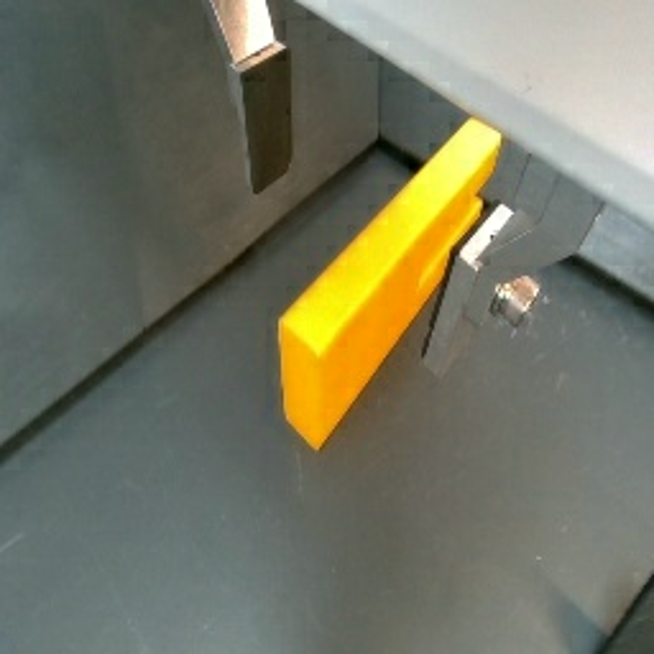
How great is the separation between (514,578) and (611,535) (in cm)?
4.6

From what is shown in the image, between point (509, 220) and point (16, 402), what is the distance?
195 mm

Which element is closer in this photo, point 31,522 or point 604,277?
point 31,522

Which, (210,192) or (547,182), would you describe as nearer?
(547,182)

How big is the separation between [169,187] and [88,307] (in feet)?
0.198

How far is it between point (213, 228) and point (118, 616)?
0.466 feet

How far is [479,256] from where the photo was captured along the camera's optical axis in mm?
103

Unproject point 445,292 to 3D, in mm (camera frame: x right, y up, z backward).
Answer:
(36, 8, -114)

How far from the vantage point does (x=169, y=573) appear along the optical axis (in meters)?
0.152

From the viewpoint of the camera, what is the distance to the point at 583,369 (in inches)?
7.94

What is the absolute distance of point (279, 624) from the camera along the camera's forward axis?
0.144 m

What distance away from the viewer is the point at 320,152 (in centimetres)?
26.0

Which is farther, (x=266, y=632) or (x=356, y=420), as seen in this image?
(x=356, y=420)

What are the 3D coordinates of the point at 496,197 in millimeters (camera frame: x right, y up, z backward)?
(111, 62, -250)

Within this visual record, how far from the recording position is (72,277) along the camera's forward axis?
0.595ft

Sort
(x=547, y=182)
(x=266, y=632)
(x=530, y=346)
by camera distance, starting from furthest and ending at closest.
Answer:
(x=530, y=346) > (x=266, y=632) > (x=547, y=182)

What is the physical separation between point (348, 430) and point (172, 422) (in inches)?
3.19

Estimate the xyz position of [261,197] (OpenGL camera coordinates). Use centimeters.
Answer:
(-3.4, 5.8, -23.6)

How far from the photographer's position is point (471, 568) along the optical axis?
15.4 centimetres

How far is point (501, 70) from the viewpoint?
61 mm

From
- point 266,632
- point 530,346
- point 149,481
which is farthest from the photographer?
point 530,346

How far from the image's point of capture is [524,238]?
0.093 m

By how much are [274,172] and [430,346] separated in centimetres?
9.1
